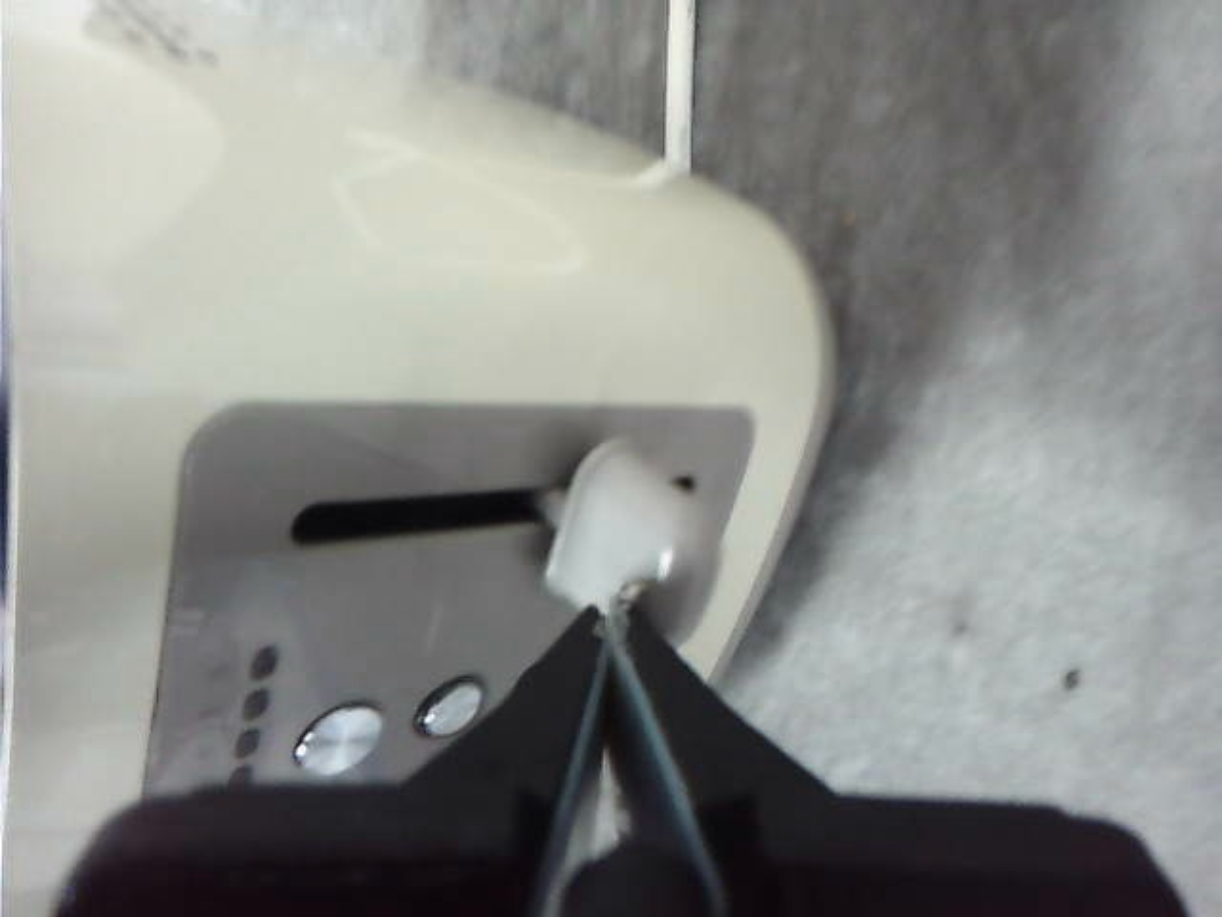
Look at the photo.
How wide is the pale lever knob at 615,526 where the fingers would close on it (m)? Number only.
0.027
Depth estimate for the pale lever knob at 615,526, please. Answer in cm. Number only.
13.5
